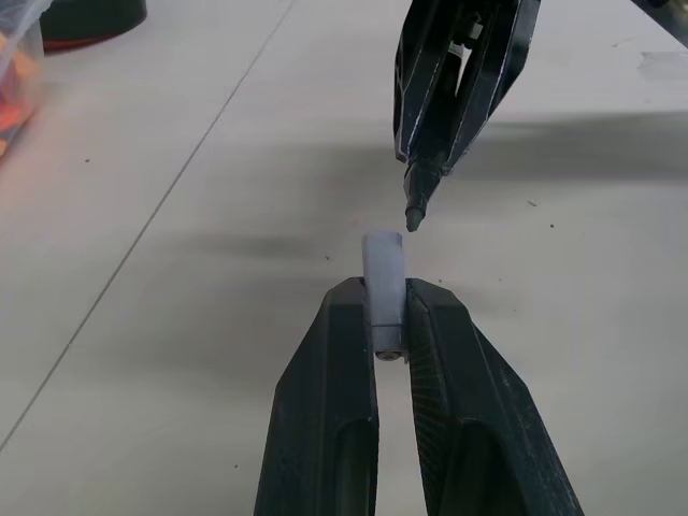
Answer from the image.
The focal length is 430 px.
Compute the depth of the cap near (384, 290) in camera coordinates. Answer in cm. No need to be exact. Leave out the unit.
9
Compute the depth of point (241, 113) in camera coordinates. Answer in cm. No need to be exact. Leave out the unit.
32
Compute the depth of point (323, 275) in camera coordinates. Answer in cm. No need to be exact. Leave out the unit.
20
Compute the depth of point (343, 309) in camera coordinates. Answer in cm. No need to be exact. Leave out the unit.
8
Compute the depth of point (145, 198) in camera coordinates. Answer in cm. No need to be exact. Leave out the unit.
25
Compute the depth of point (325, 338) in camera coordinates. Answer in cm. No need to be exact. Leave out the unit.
7
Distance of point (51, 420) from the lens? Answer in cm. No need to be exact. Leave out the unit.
16
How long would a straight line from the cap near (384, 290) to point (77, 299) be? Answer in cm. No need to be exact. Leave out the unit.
18
